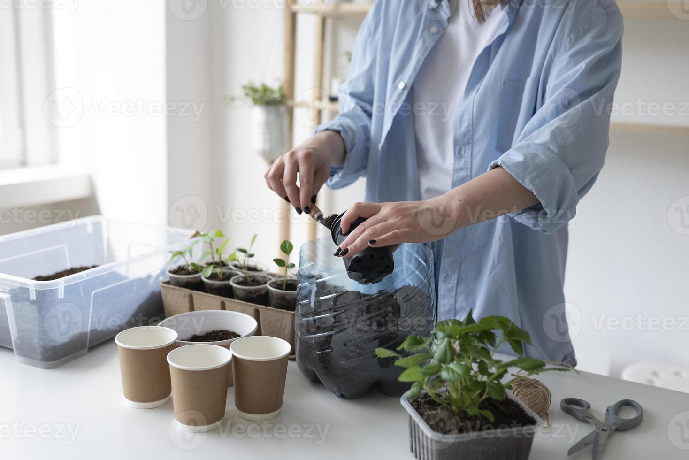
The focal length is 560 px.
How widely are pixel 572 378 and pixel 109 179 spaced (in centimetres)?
182

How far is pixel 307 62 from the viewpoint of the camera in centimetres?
226

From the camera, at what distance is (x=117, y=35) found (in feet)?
6.70

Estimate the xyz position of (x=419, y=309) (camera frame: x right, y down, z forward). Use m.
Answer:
(0.11, 0.11, 0.82)

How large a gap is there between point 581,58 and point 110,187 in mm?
1791

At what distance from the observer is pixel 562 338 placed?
3.54 ft

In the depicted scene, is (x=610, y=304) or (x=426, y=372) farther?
(x=610, y=304)

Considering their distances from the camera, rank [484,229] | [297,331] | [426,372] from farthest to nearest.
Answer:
[484,229], [297,331], [426,372]

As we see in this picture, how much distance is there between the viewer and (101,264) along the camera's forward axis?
1.29m

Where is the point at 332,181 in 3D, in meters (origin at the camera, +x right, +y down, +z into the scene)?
(-0.03, -0.10, 1.21)

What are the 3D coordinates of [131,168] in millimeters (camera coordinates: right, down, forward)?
(-815, -234, 2150)

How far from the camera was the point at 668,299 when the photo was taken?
72.8 inches

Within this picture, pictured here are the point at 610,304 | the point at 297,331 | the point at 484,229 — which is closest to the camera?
the point at 297,331

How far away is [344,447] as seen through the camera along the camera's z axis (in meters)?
0.71

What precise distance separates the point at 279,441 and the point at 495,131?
2.14 ft

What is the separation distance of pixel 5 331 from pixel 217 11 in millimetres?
1771

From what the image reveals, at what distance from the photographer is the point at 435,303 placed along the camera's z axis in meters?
1.08

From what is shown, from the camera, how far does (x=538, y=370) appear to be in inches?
24.1

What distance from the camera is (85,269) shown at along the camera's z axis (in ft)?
3.65

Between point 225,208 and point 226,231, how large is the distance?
0.12 metres

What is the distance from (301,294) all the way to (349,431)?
208mm

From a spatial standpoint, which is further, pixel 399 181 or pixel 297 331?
pixel 399 181

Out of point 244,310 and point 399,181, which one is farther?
point 399,181
